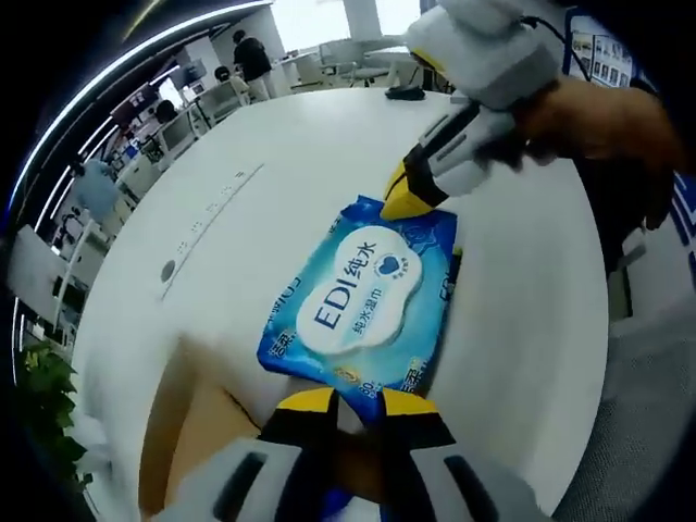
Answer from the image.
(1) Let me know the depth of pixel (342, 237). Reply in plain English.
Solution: The z-distance from the camera to pixel (342, 237) is 18.9cm.
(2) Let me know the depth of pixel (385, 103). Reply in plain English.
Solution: The z-distance from the camera to pixel (385, 103) is 40.4cm.
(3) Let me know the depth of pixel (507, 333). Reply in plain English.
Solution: The z-distance from the camera to pixel (507, 333) is 16.7cm.
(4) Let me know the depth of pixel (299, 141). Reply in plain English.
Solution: The z-distance from the camera to pixel (299, 141) is 36.1cm.
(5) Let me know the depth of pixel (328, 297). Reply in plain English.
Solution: The z-distance from the camera to pixel (328, 297) is 16.4cm.
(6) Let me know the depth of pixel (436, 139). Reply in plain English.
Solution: The z-distance from the camera to pixel (436, 139) is 13.8cm.
